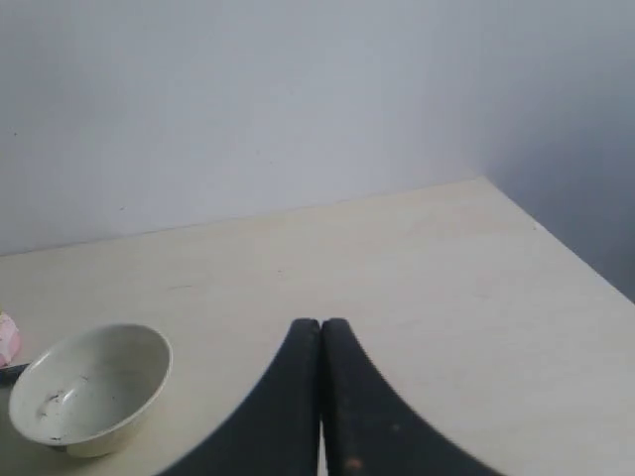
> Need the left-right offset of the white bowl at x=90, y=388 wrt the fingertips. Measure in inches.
left 8
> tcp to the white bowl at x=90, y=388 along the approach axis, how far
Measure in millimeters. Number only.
267
